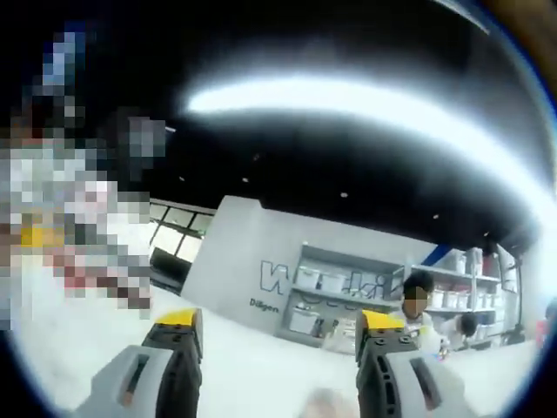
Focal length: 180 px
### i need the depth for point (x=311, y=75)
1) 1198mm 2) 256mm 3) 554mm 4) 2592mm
1)

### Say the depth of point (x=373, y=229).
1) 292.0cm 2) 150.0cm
1)

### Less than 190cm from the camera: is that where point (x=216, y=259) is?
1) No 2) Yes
1)

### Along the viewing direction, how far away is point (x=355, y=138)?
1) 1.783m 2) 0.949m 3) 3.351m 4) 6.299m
1)

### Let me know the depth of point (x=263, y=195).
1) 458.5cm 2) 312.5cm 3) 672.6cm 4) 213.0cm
2)

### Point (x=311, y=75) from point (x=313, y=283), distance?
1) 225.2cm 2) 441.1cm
1)

